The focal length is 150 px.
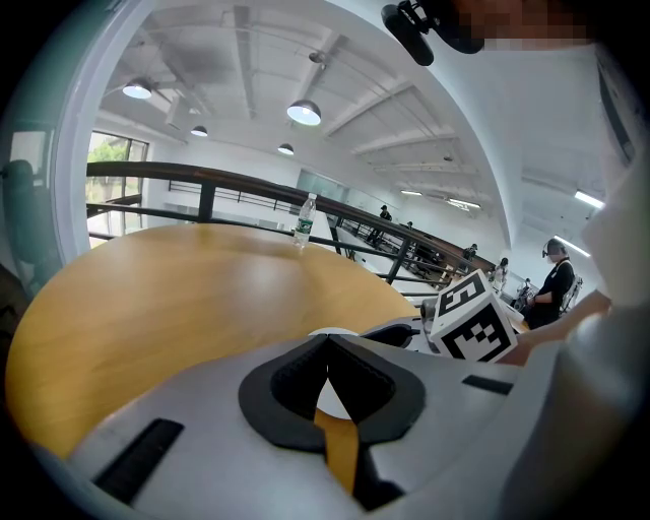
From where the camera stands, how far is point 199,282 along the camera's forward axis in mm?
264

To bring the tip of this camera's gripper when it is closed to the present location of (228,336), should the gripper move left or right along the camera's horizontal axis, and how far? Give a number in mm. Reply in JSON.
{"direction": "left", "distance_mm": 153}

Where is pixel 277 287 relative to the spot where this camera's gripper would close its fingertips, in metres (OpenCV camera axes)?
(-0.117, 0.016, 0.235)

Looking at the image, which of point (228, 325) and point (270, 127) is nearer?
point (228, 325)

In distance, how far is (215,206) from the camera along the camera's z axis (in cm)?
473.5

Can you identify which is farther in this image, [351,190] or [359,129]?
[351,190]

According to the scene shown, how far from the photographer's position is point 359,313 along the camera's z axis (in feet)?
1.156

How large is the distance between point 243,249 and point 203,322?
308mm

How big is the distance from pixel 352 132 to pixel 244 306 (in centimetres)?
642.5

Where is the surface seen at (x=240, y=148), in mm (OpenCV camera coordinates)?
(-3251, -4227, 4711)

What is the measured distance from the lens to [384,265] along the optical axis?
172.80 inches

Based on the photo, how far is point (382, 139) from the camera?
429.2 cm

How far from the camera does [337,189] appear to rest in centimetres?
675.2

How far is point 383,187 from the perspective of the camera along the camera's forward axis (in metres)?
6.768

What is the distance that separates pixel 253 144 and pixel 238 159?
2.738 ft

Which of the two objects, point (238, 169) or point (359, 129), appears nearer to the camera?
point (359, 129)

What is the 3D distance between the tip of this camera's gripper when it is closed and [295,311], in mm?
204

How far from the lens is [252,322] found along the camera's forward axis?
234 millimetres

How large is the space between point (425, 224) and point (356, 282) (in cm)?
721.1

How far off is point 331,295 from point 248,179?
628 mm

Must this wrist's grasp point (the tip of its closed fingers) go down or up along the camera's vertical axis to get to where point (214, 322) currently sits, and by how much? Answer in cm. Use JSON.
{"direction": "down", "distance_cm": 4.9}

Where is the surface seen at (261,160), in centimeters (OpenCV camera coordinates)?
(-251.2, -388.1, 524.1)

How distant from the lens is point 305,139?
5.201 meters

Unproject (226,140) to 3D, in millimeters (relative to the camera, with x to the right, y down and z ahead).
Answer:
(-3704, -4473, 4363)

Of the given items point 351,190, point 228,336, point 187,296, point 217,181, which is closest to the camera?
point 228,336

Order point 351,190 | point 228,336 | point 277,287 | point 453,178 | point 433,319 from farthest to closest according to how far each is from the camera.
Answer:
point 351,190, point 453,178, point 277,287, point 228,336, point 433,319

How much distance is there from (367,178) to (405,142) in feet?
9.530
